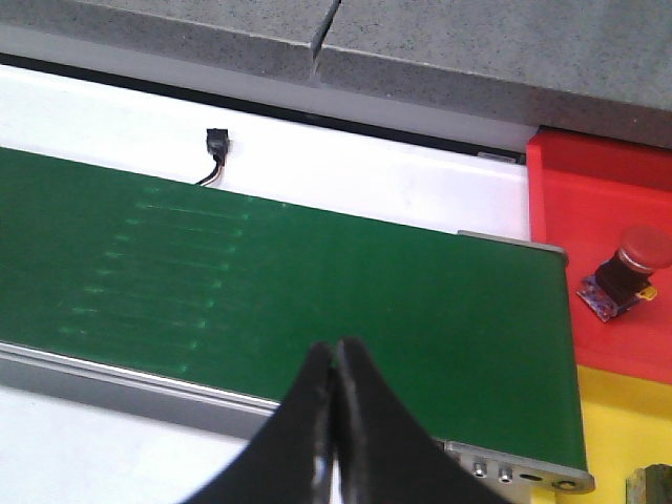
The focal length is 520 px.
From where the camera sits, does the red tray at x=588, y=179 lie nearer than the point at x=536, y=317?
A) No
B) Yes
A

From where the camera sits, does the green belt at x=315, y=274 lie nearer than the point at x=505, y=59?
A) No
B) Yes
B

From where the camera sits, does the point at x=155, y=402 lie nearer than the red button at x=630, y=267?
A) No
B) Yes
B

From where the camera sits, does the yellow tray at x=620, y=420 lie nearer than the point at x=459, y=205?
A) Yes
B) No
A

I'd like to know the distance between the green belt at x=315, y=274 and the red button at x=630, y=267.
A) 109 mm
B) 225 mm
B

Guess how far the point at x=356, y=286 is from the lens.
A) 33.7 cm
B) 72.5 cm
A

